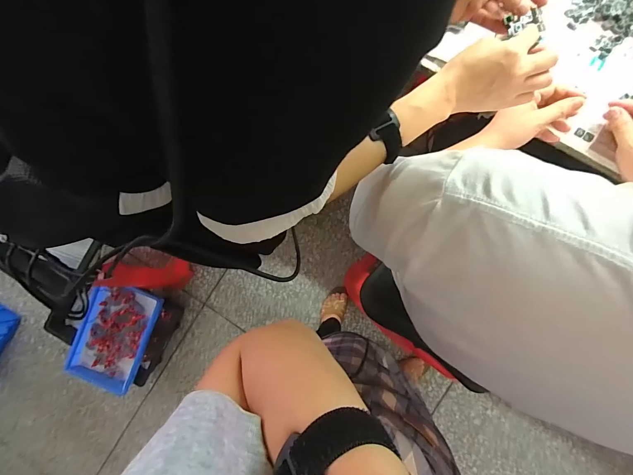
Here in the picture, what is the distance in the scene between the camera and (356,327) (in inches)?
47.07

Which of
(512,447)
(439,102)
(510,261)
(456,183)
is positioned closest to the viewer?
(510,261)

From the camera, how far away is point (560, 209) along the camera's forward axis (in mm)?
223

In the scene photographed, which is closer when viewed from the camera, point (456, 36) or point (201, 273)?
point (456, 36)

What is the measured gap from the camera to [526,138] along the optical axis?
1.520ft

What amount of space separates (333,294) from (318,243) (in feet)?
0.637

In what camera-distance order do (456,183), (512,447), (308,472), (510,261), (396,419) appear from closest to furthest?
(308,472) → (510,261) → (456,183) → (396,419) → (512,447)

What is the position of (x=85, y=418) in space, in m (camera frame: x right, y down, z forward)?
(-0.913, 0.714, 1.293)

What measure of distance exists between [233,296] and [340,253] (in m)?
0.435

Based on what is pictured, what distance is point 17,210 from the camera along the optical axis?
14.09 inches

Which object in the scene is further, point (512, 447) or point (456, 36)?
point (512, 447)

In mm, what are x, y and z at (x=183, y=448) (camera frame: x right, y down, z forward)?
(-73, 116, 180)

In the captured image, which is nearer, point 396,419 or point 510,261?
point 510,261

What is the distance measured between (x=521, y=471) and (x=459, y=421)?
24.6 centimetres

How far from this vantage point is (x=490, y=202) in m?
0.244

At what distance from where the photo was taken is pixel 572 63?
1.646ft

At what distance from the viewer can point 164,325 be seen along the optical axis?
125.2 centimetres

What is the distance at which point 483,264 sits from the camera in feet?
0.821

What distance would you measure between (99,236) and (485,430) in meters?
1.319

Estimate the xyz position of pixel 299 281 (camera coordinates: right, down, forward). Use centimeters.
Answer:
(-6.3, 16.4, 122.1)

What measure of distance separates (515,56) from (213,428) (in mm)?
417

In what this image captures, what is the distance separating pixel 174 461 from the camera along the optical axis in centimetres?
17.6

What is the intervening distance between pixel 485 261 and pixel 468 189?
5.7cm
